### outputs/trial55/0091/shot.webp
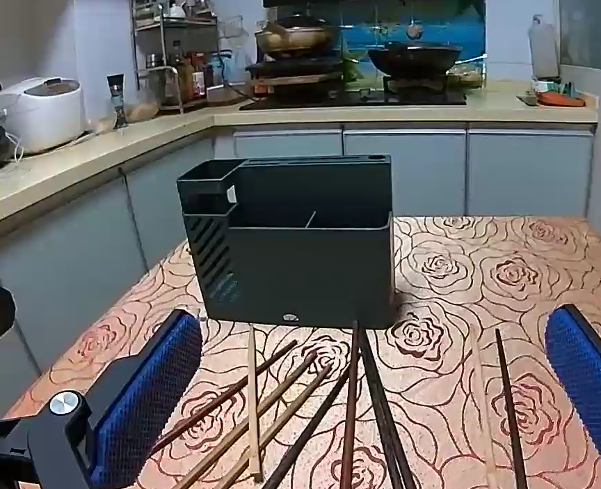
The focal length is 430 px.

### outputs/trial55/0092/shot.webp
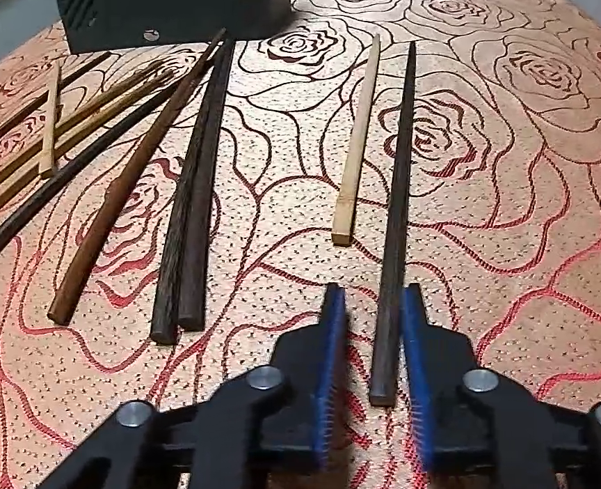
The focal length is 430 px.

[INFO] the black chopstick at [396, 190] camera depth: 17cm
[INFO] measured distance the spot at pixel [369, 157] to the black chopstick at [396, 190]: 3cm
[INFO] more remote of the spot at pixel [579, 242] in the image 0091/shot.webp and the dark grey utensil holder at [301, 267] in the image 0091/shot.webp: the spot at pixel [579, 242] in the image 0091/shot.webp
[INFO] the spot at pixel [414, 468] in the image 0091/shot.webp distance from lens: 27cm
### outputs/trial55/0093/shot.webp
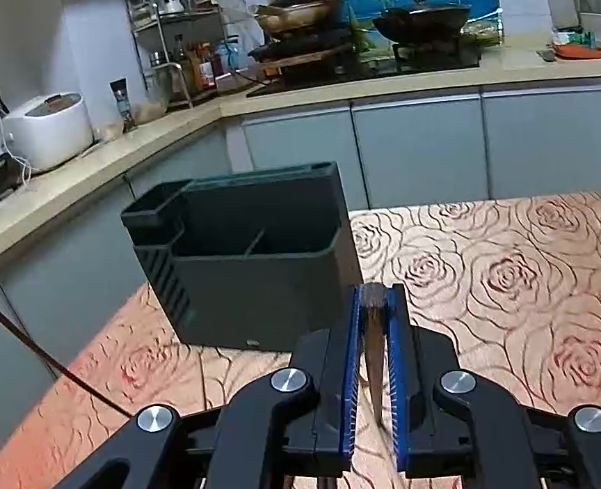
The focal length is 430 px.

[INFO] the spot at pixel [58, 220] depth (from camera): 82cm
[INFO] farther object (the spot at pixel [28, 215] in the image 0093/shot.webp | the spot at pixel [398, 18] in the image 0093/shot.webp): the spot at pixel [398, 18] in the image 0093/shot.webp
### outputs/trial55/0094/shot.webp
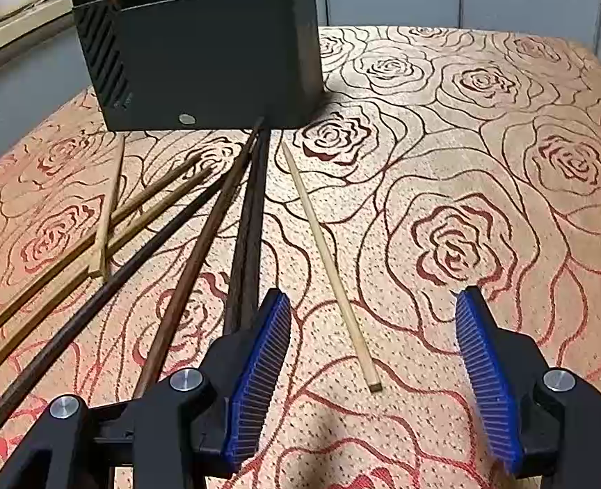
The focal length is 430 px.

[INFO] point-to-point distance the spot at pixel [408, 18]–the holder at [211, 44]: 90cm
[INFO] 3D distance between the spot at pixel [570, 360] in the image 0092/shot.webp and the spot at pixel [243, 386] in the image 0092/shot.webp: 10cm
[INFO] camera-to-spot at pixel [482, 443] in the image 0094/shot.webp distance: 14cm
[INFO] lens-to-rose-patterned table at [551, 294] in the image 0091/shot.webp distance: 43cm
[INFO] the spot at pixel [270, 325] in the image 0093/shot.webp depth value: 40cm
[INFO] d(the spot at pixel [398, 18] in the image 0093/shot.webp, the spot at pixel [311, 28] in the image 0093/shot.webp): 33cm
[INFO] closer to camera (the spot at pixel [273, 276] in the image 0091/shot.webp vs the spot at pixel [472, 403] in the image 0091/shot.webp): the spot at pixel [472, 403] in the image 0091/shot.webp
